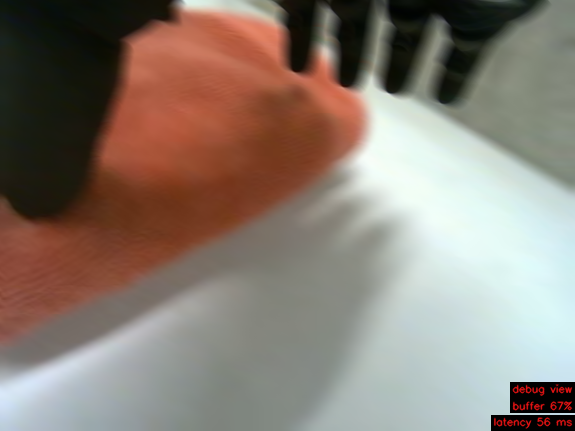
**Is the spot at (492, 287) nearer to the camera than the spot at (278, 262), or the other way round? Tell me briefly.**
Looks like the spot at (278, 262).

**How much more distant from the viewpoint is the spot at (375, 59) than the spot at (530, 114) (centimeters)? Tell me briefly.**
Around 12.9 cm deeper.

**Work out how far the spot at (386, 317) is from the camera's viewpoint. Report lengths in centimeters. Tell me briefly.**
16.8 cm, roughly.

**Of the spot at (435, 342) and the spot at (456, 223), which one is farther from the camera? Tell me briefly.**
Probably the spot at (456, 223).

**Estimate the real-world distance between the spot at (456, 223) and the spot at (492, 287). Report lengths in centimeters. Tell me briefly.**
6.1 cm or so.

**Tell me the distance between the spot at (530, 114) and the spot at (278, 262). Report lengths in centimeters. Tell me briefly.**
Best guess: 49.5 cm.

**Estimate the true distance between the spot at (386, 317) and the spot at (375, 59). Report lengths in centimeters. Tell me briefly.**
56.3 cm

